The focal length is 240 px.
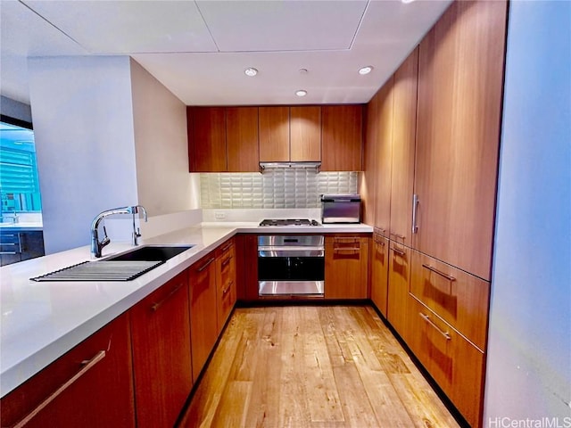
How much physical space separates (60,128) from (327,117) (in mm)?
2414

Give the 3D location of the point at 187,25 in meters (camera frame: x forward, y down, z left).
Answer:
(1.41, -1.12, 0.58)

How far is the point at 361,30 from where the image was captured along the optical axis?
4.82 ft

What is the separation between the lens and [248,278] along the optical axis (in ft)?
8.42

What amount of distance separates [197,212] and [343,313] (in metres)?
2.03

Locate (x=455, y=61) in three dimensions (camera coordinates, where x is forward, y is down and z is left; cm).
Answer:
(121, -78, -87)

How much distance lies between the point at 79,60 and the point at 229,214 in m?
1.92

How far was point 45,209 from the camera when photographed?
1.80 meters

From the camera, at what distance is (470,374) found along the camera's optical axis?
45.4 inches

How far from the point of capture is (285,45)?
1.61 m

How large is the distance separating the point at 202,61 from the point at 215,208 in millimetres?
1712

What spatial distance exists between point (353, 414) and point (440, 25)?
7.30ft

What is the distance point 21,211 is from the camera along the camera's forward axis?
2.81 metres

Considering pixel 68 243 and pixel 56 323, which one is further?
pixel 68 243

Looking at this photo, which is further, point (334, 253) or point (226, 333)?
point (334, 253)

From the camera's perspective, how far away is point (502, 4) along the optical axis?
95 centimetres

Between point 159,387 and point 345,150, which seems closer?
point 159,387

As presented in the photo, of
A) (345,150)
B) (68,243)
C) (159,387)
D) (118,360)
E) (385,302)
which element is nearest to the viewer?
(118,360)

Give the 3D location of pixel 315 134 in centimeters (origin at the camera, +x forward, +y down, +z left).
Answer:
(275, -92, -35)

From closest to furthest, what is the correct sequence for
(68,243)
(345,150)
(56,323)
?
(56,323), (68,243), (345,150)

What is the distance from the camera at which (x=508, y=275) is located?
0.95 metres

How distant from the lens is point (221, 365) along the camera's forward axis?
5.61 feet

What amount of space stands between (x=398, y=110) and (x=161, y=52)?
71.2 inches
